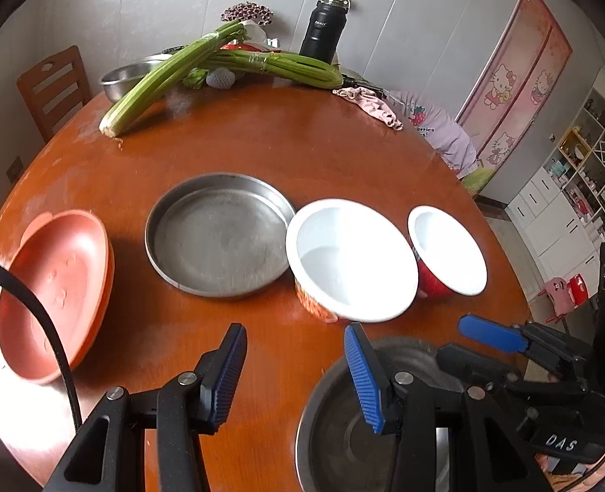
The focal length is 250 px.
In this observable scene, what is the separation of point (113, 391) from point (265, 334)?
132 millimetres

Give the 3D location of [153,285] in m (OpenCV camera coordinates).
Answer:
(-0.124, 0.031, 0.183)

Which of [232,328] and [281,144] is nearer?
[232,328]

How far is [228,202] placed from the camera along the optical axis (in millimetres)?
253

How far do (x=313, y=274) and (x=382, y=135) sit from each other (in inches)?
15.81

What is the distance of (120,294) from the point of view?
0.169m

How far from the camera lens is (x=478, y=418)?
4.9cm

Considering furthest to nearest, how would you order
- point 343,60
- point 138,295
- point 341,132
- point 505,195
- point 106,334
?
point 505,195, point 343,60, point 341,132, point 138,295, point 106,334

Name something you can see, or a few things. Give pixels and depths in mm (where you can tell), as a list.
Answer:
- pink cloth (369, 103): 542 mm
- round brown table (284, 140): 363 mm
- flat steel pan (218, 235): 227 mm
- wooden chair (55, 86)
- black flask (323, 28)

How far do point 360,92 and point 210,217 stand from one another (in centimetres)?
52.9

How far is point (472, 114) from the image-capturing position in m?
1.281

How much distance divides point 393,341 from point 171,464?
6.09 inches

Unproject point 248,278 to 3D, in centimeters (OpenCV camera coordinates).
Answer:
(-4.6, 2.7, 20.8)

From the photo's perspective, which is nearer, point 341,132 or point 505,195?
point 341,132

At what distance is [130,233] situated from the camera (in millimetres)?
206

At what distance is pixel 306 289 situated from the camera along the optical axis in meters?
0.157

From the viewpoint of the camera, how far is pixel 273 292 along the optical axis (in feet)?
0.685

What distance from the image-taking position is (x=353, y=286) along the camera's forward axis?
225 mm
